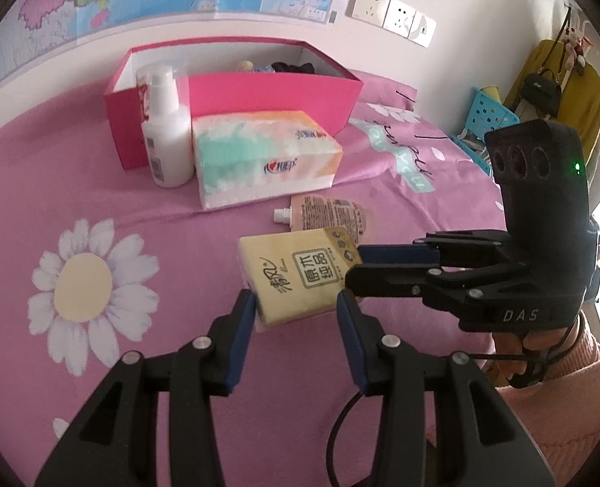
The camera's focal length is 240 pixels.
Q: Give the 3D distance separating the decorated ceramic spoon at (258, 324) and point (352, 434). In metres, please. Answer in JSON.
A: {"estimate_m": null}
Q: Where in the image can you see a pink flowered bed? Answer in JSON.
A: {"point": [107, 193]}
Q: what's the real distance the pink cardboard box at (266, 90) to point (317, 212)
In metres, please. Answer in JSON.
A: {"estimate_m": 0.135}
